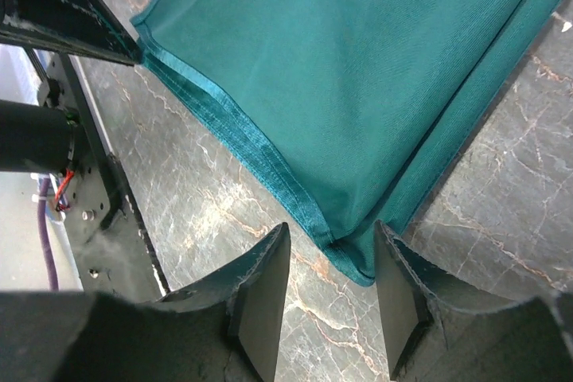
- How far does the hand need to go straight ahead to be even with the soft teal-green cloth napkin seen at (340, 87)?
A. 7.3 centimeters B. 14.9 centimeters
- A
